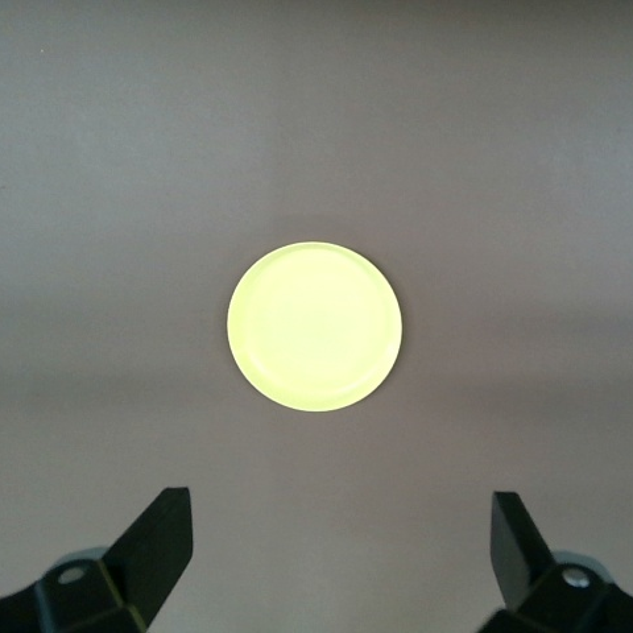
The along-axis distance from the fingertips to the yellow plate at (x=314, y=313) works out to 0.395 metres.
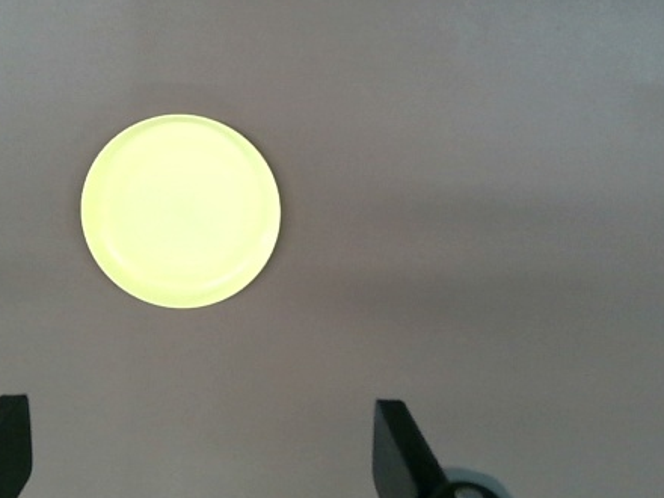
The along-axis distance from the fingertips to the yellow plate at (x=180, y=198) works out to 0.395 metres.
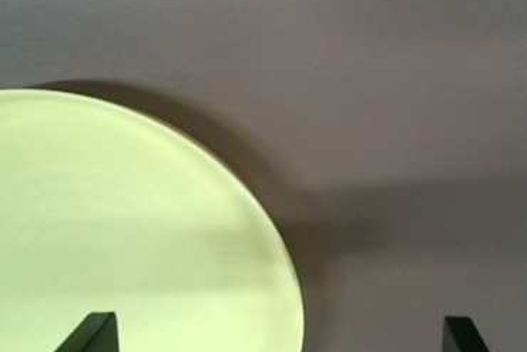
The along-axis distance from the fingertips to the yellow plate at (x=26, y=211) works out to 0.057 metres.
